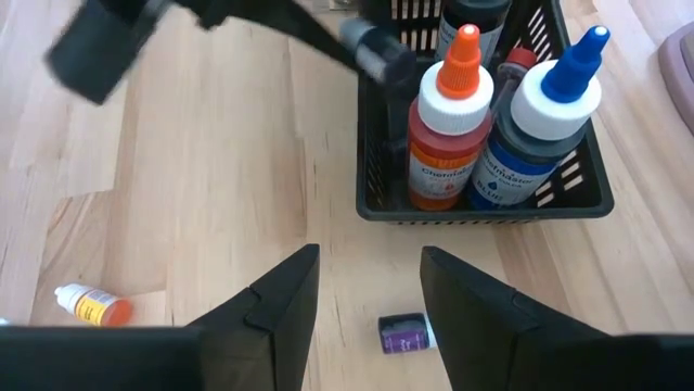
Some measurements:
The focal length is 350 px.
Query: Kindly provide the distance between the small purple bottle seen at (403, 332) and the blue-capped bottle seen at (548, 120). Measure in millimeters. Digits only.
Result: 119
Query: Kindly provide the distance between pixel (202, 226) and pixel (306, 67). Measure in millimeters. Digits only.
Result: 141
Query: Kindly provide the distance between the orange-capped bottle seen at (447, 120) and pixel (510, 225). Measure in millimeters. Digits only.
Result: 108
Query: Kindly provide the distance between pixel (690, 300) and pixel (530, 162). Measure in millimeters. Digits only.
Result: 131
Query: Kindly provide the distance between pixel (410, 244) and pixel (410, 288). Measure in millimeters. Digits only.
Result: 26
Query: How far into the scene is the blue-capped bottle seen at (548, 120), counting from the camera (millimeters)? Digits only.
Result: 127
